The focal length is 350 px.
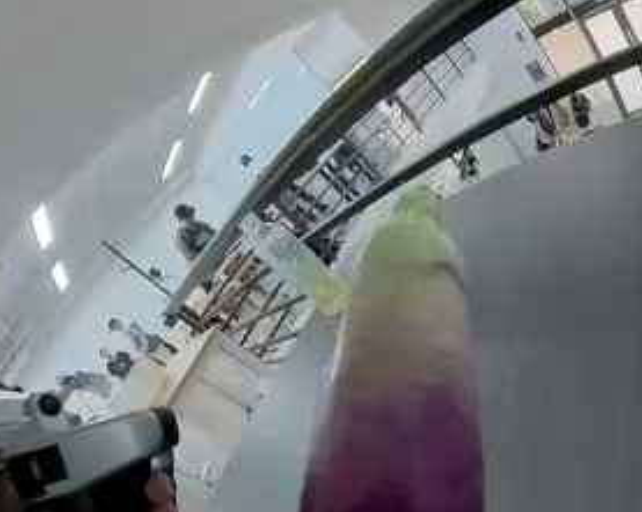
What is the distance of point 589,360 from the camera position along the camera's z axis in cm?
18.6

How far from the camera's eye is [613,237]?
24.7cm

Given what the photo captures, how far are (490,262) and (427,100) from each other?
18.759 feet

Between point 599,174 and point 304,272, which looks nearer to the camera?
point 599,174

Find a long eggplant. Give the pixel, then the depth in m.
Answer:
(390, 471), 0.060 m

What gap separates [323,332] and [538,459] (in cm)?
44.2

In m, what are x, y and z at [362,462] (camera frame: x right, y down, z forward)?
(0.007, 0.042, 0.062)

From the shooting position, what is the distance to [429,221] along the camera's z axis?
99 millimetres

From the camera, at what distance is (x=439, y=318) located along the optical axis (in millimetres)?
80

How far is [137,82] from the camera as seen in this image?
9.830ft

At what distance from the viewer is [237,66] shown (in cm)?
549.2

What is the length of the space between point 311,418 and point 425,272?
0.391 metres

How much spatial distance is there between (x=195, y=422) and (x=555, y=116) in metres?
7.558

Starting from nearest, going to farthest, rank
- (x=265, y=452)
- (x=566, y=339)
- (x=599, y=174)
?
(x=566, y=339) < (x=599, y=174) < (x=265, y=452)

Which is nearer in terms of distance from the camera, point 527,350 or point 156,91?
point 527,350

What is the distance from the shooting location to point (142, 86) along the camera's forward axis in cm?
302.9

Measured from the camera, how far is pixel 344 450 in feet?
0.214

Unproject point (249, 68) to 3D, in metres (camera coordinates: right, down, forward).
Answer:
(-1.164, -2.940, 5.493)
